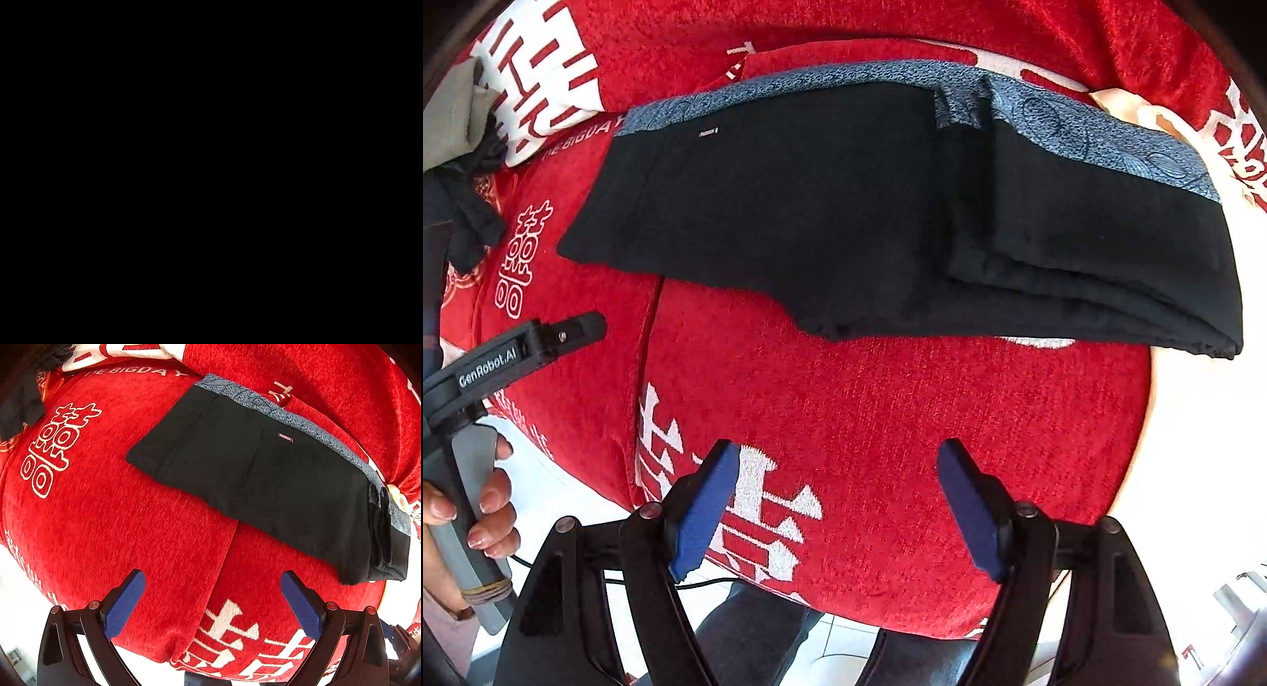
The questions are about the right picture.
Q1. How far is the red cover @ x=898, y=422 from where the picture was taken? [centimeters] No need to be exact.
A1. 17 centimeters, roughly.

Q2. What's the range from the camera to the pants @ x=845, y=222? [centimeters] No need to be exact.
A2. About 18 centimeters.

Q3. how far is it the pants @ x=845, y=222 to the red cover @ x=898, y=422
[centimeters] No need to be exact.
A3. Best guess: 12 centimeters.

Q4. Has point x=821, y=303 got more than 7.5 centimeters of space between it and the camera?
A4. Yep

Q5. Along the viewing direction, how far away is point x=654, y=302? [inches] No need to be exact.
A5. About 9 inches.

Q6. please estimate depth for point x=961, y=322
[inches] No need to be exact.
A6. It's about 6 inches away.

